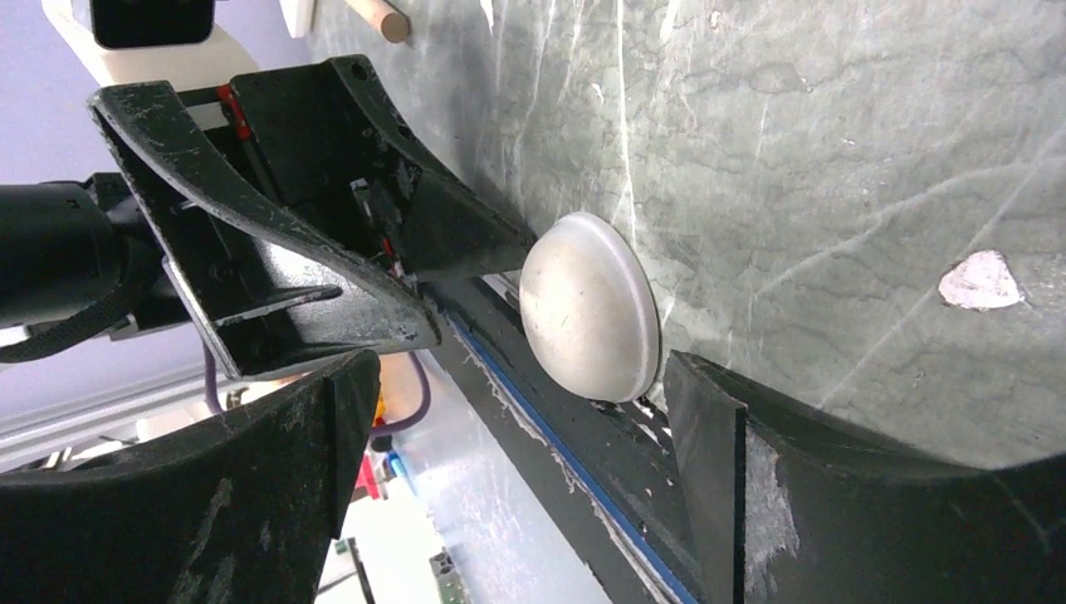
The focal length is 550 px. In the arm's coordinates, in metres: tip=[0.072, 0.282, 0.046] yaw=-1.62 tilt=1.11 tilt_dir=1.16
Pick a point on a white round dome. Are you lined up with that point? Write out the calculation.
White round dome: pixel (590, 320)
Going straight down, the gripper lands at: (608, 339)
Offset right in the picture ≈ -0.007 m
Offset up in the picture ≈ 0.004 m
Picture right, in the arm's axes = (cos(yaw), sin(yaw)) = (cos(-1.62), sin(-1.62)) = (-0.049, -0.999)
Picture up, in the arm's axes = (-sin(yaw), cos(yaw)) = (0.999, -0.049)
Move = offset right * picture right + offset up * picture up = -0.007 * (-0.049, -0.999) + 0.004 * (0.999, -0.049) = (0.004, 0.007) m
Goal = tip + move = (0.072, 0.282) + (0.004, 0.007) = (0.076, 0.289) m
Distance to move = sqrt(0.004^2 + 0.007^2) = 0.008 m
Lined up (within 0.02 m)? 0.008 < 0.02, so yes
